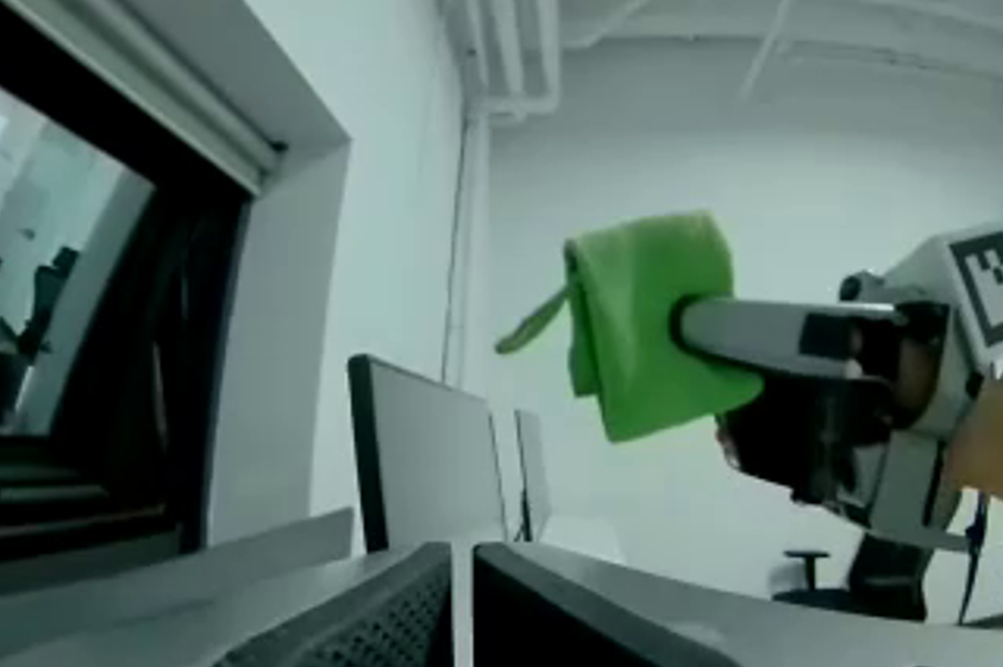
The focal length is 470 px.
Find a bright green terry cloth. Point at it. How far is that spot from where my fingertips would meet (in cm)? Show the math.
Where the fingertips would meet: pixel (484, 529), depth ≈ 11.0 cm
Bright green terry cloth: pixel (631, 274), depth ≈ 21.3 cm
Forward = object depth - fingertip depth = 21.3 - 11.0 = 10.3 cm
Right of the fingertips ≈ 7.6 cm
Down from the fingertips ≈ -7.1 cm
Distance = √(forward² + right² + down²) = √(10.3² + 7.6² + (-7.1)²) = 14.6 cm
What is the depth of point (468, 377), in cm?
203.3
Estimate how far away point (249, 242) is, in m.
1.018
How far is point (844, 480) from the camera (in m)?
0.186
